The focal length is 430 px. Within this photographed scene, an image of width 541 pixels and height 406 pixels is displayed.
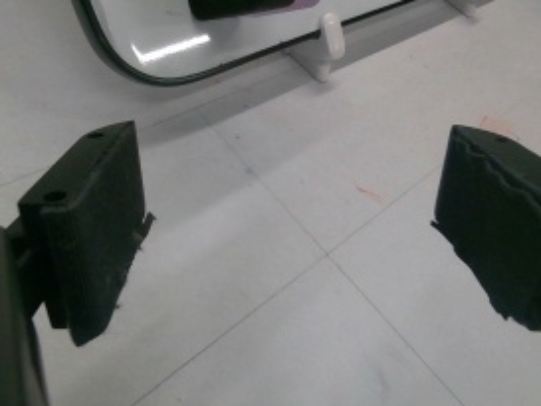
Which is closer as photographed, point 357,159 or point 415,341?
point 415,341

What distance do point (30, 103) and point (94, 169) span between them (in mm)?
125

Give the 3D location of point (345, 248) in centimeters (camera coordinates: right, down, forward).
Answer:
(3.1, 1.9, 18.1)

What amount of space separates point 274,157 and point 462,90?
147 millimetres

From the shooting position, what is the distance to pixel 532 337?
0.593 feet

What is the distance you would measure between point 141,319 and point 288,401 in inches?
2.18

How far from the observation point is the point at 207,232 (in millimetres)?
169

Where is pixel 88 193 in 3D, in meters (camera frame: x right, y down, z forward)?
(-0.033, -0.002, 0.076)

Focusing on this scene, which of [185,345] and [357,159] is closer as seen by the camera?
[185,345]

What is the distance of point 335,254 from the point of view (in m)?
0.178

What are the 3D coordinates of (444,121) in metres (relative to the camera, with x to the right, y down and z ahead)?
(0.100, -0.047, 0.247)

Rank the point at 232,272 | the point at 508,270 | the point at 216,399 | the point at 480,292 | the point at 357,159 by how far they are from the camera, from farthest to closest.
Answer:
1. the point at 357,159
2. the point at 480,292
3. the point at 232,272
4. the point at 216,399
5. the point at 508,270

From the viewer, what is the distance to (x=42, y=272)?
0.251ft

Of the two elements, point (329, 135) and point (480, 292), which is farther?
point (329, 135)

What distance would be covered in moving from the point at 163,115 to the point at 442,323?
14.9 cm

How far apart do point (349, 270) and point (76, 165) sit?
121mm

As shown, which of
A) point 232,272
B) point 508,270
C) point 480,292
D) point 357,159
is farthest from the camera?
point 357,159

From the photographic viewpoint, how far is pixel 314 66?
0.232 metres

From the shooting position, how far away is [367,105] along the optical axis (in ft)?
0.776

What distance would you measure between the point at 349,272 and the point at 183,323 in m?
0.069

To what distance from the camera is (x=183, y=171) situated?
182mm

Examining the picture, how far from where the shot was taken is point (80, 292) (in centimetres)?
7.7

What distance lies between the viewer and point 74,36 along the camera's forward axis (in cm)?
20.9
